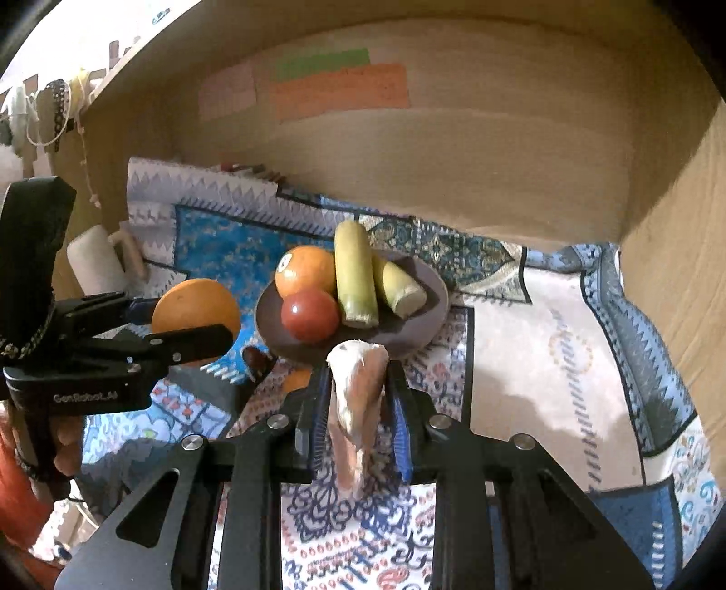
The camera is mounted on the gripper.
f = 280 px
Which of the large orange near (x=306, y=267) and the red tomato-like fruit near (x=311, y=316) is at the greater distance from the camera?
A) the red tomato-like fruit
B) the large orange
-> B
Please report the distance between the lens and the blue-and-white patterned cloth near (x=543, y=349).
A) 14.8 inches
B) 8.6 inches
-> B
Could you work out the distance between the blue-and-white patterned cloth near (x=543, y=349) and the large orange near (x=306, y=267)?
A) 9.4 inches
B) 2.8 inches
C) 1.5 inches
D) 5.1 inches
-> A
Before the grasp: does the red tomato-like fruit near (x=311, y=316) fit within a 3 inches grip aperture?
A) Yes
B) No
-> A
